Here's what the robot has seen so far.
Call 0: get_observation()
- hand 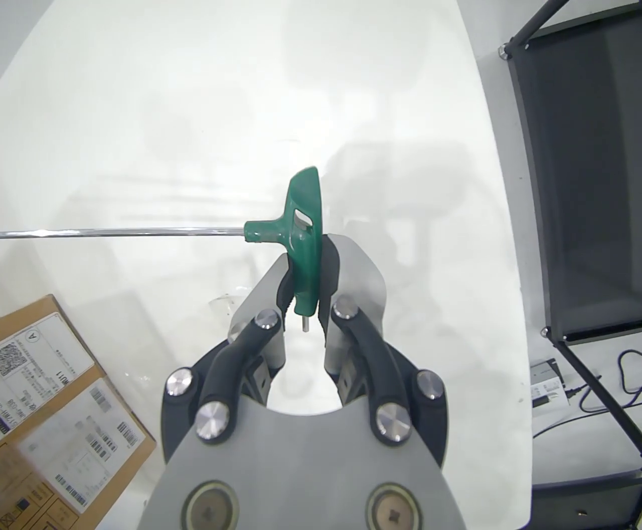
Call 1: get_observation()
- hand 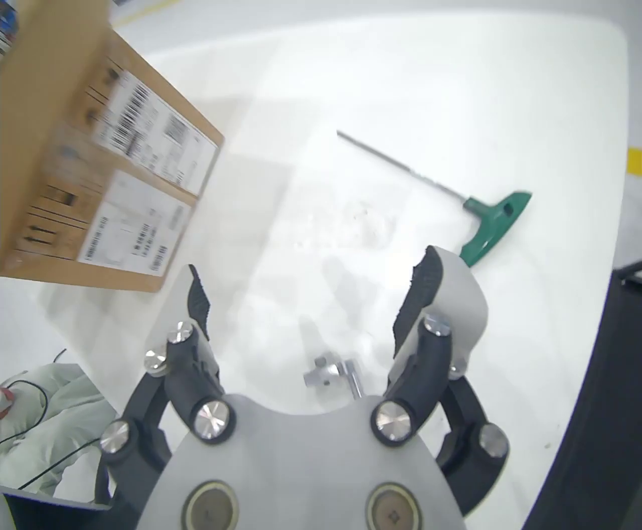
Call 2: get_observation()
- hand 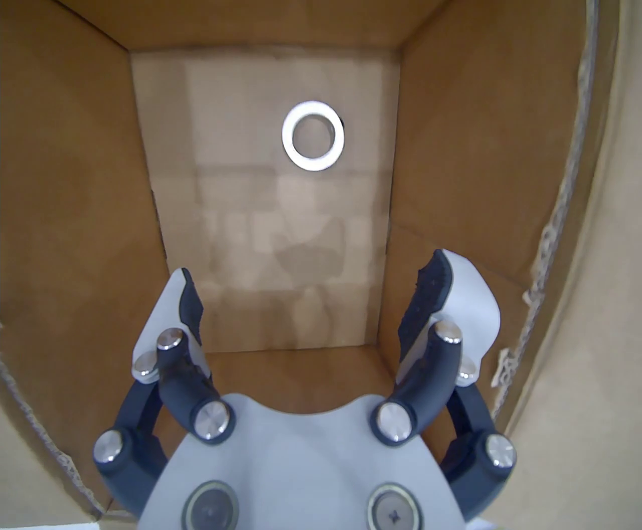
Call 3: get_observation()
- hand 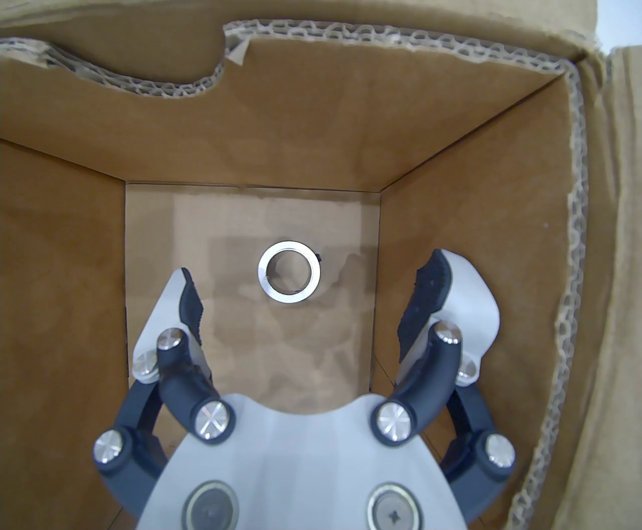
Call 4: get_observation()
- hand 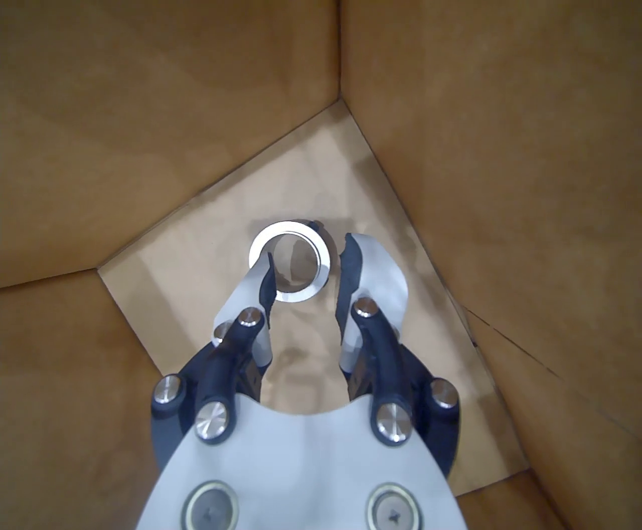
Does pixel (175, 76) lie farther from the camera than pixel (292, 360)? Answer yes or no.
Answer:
no
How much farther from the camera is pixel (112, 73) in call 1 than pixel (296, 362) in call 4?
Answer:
3.4 cm
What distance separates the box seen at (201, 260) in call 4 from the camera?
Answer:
16.5 cm
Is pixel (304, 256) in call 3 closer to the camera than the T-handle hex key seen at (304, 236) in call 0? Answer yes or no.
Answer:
no
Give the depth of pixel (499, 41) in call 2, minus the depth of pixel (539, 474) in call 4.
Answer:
-4.5 cm
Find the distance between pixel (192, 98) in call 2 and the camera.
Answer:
18.5 cm
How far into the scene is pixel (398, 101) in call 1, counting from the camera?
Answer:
24.5 cm
